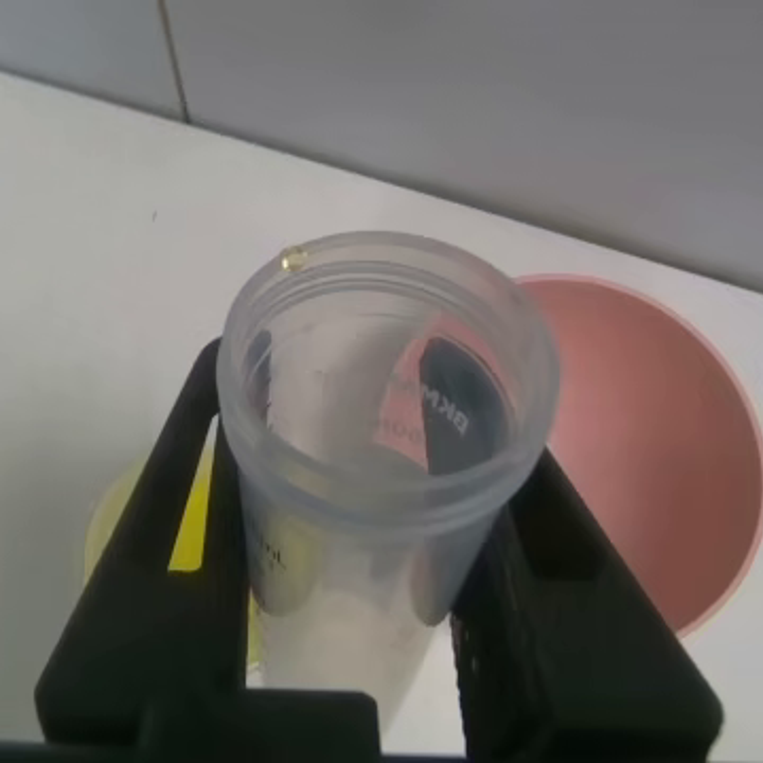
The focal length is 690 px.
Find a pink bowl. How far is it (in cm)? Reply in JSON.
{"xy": [658, 444], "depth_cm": 30.6}
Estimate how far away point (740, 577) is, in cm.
25.3
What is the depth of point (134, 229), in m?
0.366
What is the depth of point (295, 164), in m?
0.375
